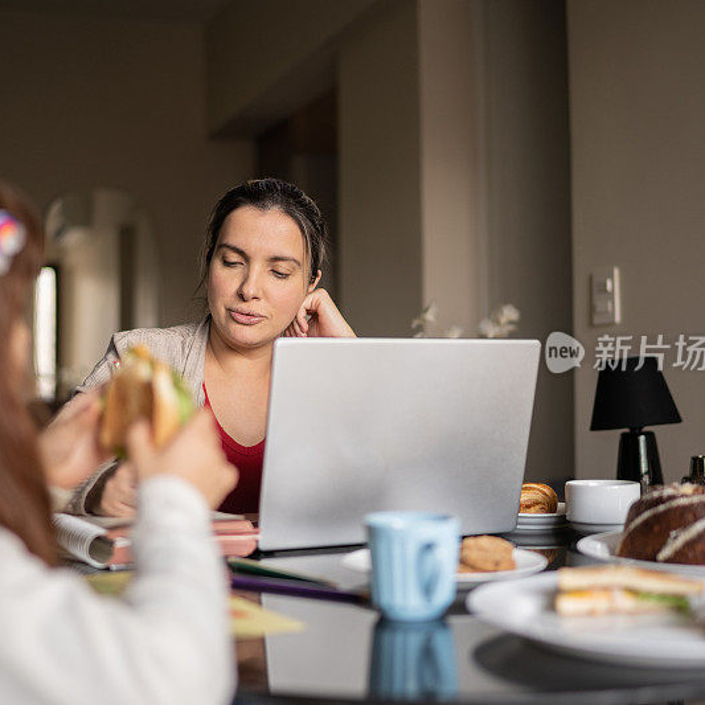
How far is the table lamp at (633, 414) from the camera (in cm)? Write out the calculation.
Edge pixels: (642, 356), (642, 490)
Real span ≈ 21.8 cm
Span in pixels = 490 - 356 = 134 px
Focal length ≈ 1000 px
Distance = focal length × real span / span in pixels = 1000 × 21.8 / 134 = 162.7 cm
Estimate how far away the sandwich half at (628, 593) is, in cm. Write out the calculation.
Edge pixels: (556, 592), (703, 588)
Real span ≈ 12.3 cm
Span in pixels = √((703 - 556)² + (592 - 588)²) = 147 px
Distance = focal length × real span / span in pixels = 1000 × 12.3 / 147 = 83.7 cm
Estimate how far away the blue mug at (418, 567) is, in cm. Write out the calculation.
Edge pixels: (412, 511), (412, 623)
Real span ≈ 9.5 cm
Span in pixels = 623 - 511 = 112 px
Distance = focal length × real span / span in pixels = 1000 × 9.5 / 112 = 84.8 cm
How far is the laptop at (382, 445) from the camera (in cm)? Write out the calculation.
Edge pixels: (264, 445), (528, 445)
Real span ≈ 30.8 cm
Span in pixels = 528 - 264 = 264 px
Distance = focal length × real span / span in pixels = 1000 × 30.8 / 264 = 116.7 cm
